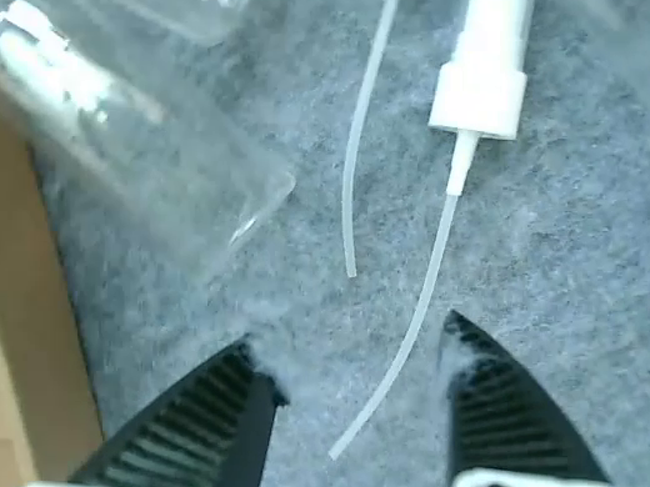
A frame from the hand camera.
Judging by depth only, is pixel (x=539, y=418) nearer to the viewer than pixel (x=176, y=116)?
(A) No
(B) Yes
Answer: B
Judging by depth only, is pixel (x=266, y=40) nearer to the viewer than pixel (x=410, y=395)?
(A) Yes
(B) No
Answer: A
Judging by depth only, is pixel (x=13, y=164) nearer to the viewer than pixel (x=121, y=381)?
(A) Yes
(B) No
Answer: A
Can you tell how far the grey felt-like table cover located at (x=558, y=265) is from the camera?
(A) 0.177 m
(B) 0.326 m
(C) 1.113 m
(D) 0.603 m
Answer: A
How far does the camera sit from pixel (x=138, y=246)?
(A) 0.100 m
(B) 0.186 m
Answer: B
Between the grey felt-like table cover located at (x=558, y=265) and pixel (x=410, y=395), what's the distance?
(A) 0.064 m
(B) 0.101 m
Answer: A
